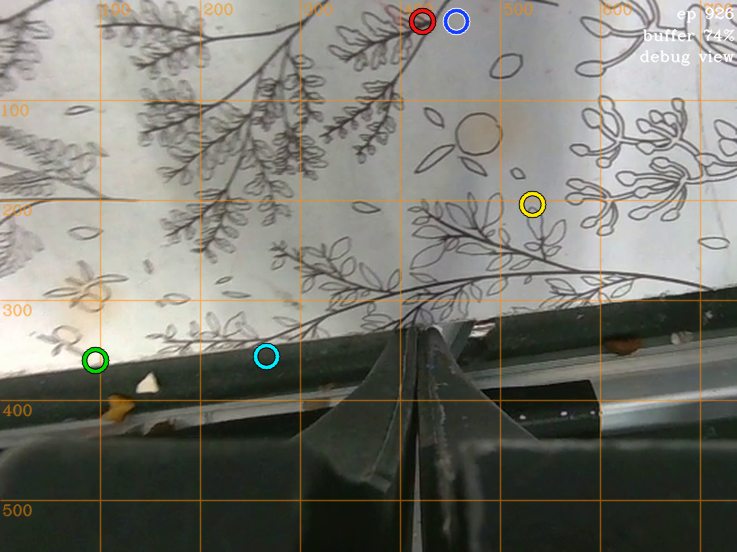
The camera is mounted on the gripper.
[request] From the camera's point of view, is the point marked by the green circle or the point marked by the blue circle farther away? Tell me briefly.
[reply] The point marked by the green circle is further.
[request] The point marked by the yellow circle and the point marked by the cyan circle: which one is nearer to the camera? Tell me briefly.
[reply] Going with the point marked by the yellow circle.
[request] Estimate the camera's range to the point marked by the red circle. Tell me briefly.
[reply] Close to 104 mm.
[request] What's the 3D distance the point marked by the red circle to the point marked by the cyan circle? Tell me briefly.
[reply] About 100 mm, straight-line.
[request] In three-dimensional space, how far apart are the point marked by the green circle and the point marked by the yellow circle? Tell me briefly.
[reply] Roughly 112 mm.
